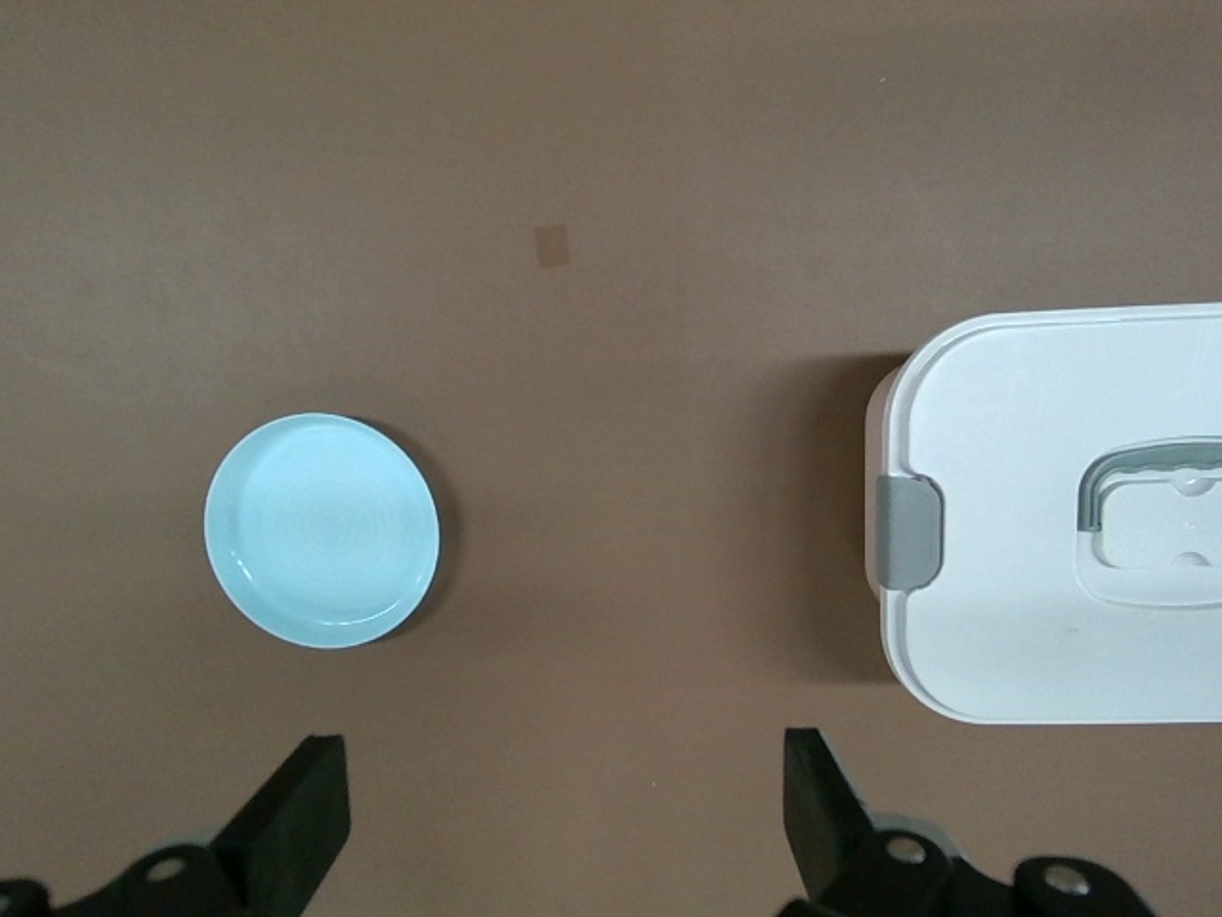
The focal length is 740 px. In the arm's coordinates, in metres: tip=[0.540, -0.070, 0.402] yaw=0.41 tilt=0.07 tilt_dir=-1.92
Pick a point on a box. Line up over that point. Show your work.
Box: at (1068, 516)
Where the gripper would land: (629, 474)
Gap right in the picture ≈ 0.248 m
Gap up in the picture ≈ -0.004 m
Picture right, in the arm's axes = (cos(yaw), sin(yaw)) = (cos(0.41), sin(0.41)) = (0.917, 0.399)
Picture up, in the arm's axes = (-sin(yaw), cos(yaw)) = (-0.399, 0.917)
Move = gap right × picture right + gap up × picture up = 0.248 × (0.917, 0.399) + (-0.004) × (-0.399, 0.917) = (0.229, 0.095) m
New position = tip + move = (0.540, -0.070) + (0.229, 0.095) = (0.769, 0.025) m
Distance to move = √(0.229² + 0.095²) = 0.248 m
Lined up to begin with (within 0.02 m)? 0.248 ≥ 0.02, so no
